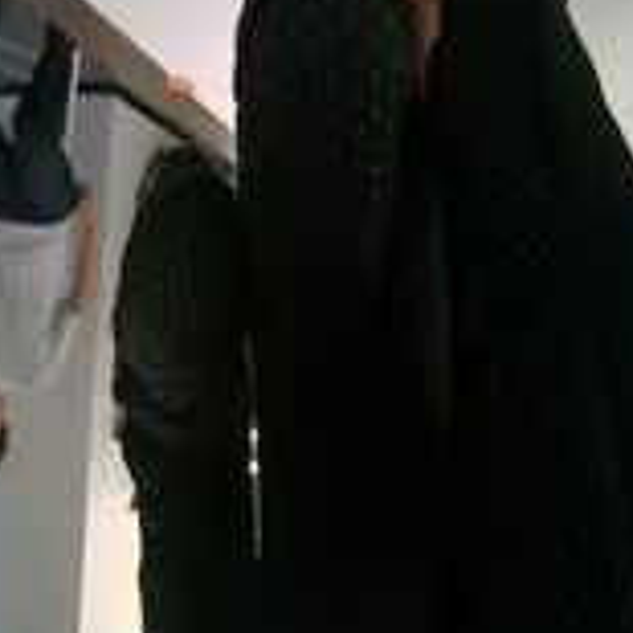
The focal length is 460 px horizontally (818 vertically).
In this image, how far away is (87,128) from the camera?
2.983m

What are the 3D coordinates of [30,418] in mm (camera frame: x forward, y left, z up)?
(2992, 1725, -346)

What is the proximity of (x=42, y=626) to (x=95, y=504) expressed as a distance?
1.622 feet

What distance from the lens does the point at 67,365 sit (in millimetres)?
2941

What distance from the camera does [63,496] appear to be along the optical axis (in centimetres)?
290.7

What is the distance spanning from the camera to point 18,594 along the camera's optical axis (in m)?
2.960

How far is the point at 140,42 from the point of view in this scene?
200 millimetres

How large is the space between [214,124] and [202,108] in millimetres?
14

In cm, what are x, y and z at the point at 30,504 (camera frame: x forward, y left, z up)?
(296.5, 170.5, -63.2)

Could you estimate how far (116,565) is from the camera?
10.009 feet

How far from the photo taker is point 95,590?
292.5 cm

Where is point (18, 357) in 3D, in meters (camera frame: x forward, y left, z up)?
(2.309, 1.388, -0.105)

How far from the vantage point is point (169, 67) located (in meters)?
0.216

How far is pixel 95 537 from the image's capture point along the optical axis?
114.61 inches
